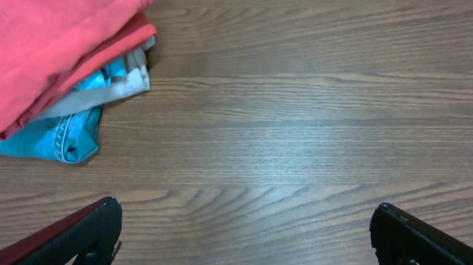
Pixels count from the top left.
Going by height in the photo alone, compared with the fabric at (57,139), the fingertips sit lower.
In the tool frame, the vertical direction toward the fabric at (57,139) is down.
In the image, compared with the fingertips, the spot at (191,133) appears higher.
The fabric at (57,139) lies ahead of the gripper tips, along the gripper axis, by 8.2 inches.
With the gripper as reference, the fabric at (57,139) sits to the left.
